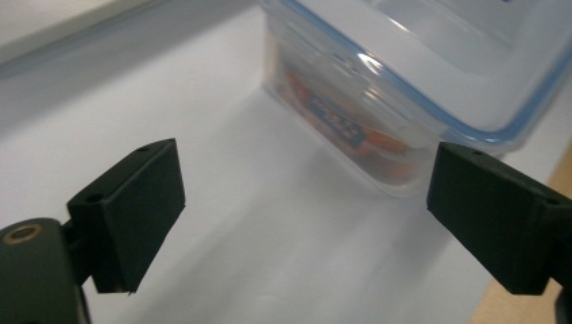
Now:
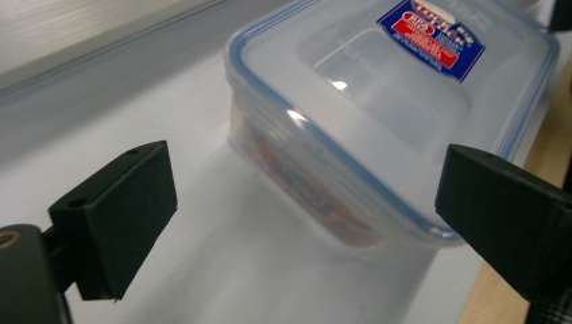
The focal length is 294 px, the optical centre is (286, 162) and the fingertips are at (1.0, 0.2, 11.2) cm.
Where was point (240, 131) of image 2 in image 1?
[274, 69]
